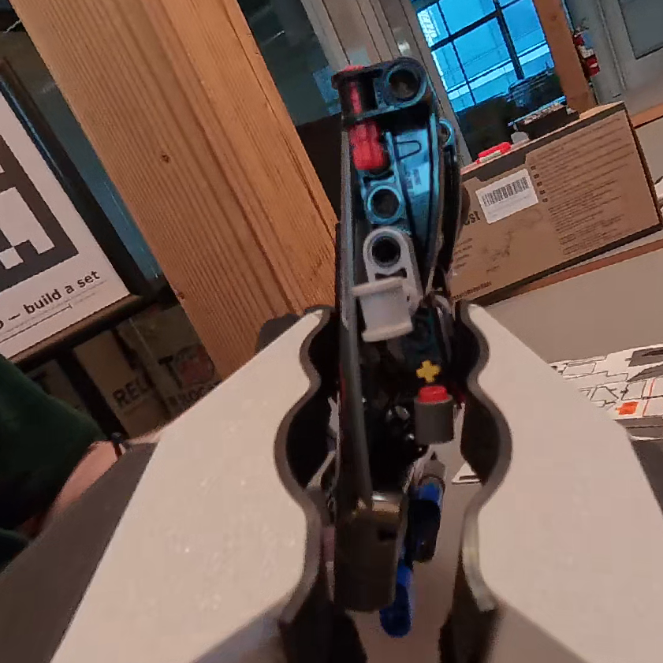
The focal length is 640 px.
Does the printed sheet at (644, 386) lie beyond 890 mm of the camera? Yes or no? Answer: No
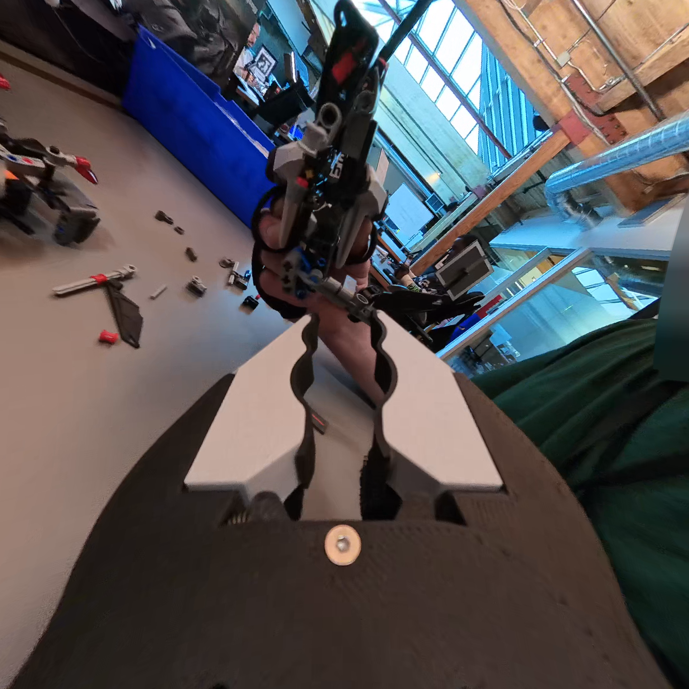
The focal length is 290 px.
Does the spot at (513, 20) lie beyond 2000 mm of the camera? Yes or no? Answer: Yes
